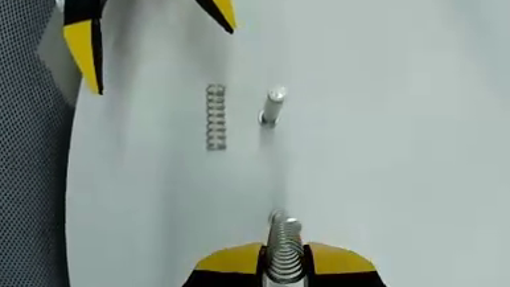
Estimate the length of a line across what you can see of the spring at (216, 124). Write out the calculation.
Real size ≈ 5.5 cm
Endpoints: (216, 85), (216, 150)
Size in the image = 150 − 85 = 65 px
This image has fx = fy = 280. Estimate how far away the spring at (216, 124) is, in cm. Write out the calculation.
Distance = focal length × real size ÷ size in the image = 280 × 5.5 ÷ 65 = 23.7 cm
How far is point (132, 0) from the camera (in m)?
0.254
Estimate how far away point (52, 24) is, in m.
0.205
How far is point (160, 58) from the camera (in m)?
0.238
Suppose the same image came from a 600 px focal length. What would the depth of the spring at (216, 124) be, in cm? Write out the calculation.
Distance = focal length × real size ÷ size in the image = 600 × 5.5 ÷ 65 = 50.8 cm
